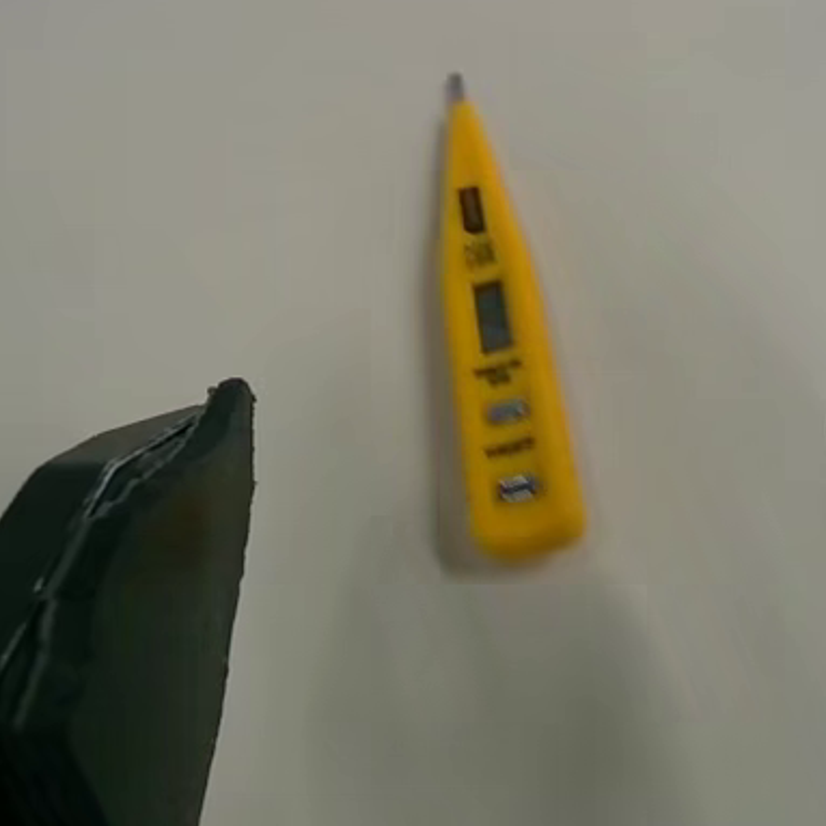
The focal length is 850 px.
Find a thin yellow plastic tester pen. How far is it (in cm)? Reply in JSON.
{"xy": [525, 503], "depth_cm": 14.1}
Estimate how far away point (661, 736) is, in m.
0.120
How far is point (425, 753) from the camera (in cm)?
12.1
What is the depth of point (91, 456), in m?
0.071
